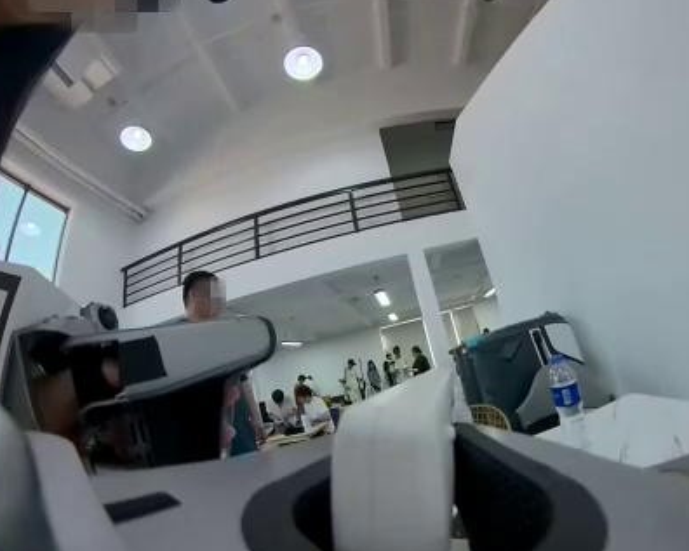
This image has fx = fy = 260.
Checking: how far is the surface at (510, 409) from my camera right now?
44.9 in
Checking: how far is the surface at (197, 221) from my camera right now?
169.8 in
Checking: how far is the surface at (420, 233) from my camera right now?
121.5 in
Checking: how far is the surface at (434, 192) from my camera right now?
133.5 in
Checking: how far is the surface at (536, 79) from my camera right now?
45.5 in
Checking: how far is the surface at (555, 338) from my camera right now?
45.2 in
